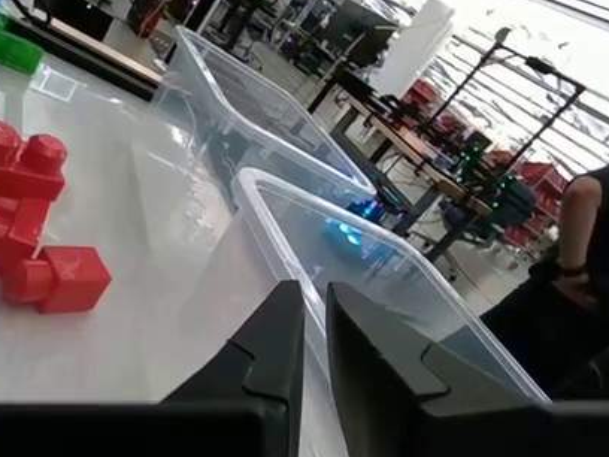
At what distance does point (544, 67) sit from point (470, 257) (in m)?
1.751

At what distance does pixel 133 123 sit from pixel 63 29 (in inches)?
8.75

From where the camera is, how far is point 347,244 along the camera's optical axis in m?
0.332

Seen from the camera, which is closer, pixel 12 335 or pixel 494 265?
pixel 12 335

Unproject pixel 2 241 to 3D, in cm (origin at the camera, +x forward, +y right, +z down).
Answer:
(28.2, -18.7, 0.8)

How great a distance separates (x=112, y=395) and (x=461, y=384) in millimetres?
269

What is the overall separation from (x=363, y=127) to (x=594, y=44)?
7.476 feet

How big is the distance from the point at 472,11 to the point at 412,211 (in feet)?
8.704

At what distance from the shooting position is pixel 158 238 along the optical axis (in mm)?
448

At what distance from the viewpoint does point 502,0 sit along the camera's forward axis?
463.2cm

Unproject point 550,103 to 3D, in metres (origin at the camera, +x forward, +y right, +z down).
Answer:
(4.264, 2.072, -1.058)

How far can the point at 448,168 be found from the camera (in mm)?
3548

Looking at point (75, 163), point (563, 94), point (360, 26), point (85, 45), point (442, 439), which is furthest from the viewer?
point (563, 94)

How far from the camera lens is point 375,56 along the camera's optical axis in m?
3.790

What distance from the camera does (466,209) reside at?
11.660ft

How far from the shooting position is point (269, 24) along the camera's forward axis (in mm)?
4553

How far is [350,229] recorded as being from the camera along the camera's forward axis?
32.8 centimetres

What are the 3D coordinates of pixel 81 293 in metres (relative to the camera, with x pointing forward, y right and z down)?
(0.300, -0.144, 0.042)

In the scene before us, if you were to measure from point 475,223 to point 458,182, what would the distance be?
37.5cm

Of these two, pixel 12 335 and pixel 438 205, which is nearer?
pixel 12 335

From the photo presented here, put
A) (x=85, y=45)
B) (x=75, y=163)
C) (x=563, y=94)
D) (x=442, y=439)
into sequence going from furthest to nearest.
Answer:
(x=563, y=94)
(x=85, y=45)
(x=75, y=163)
(x=442, y=439)

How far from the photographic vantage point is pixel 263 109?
615 millimetres

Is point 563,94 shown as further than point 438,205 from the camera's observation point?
Yes
